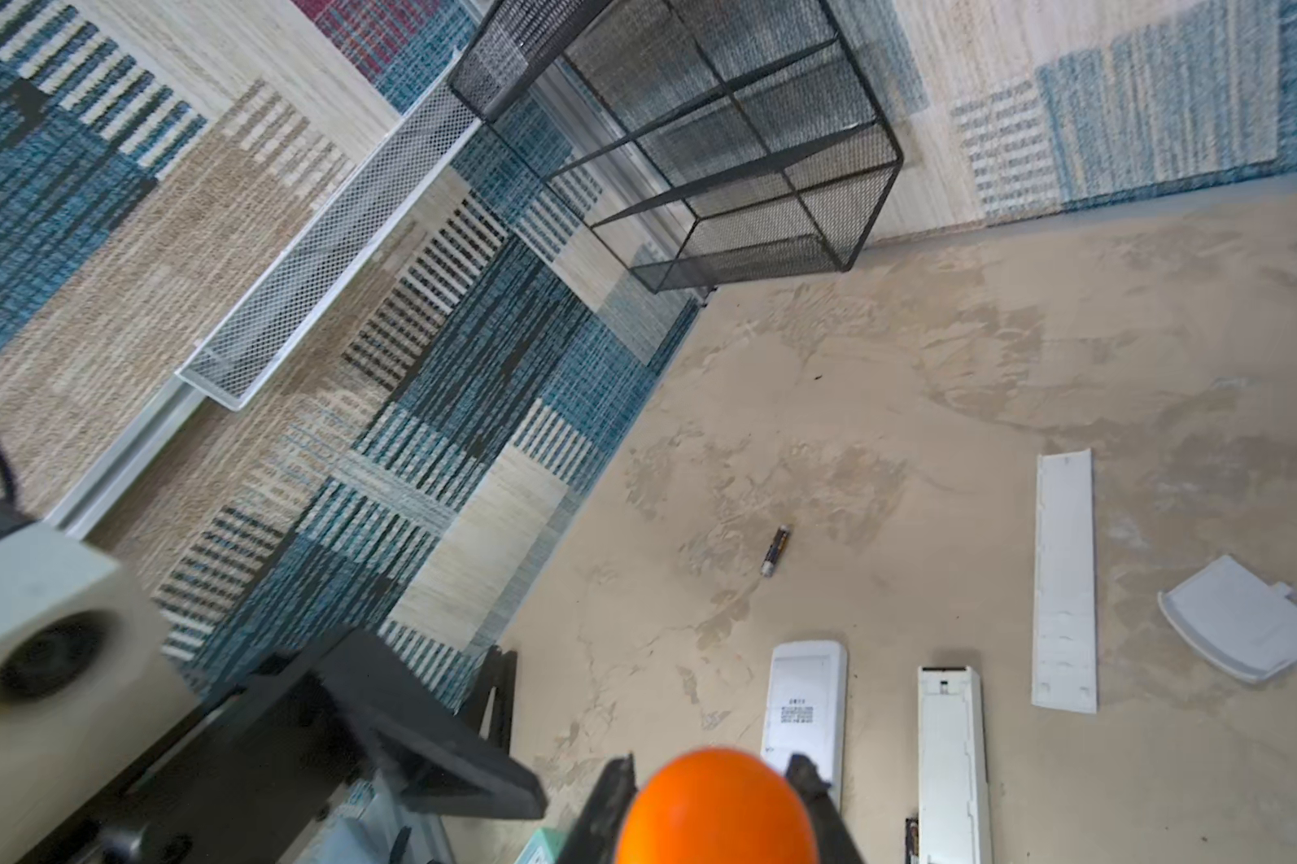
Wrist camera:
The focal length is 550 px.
[request] Give me a length estimate for the long white cover strip.
[reply] That's around 5.9 inches.
[request] Which one is deeper in the image, the small pale grey cover or the long white cover strip?
[reply] The farther one is the long white cover strip.
[request] how far the long white cover strip at pixel (1065, 581) from the slim white remote control at pixel (951, 802)
[reply] Just about 5.3 inches.
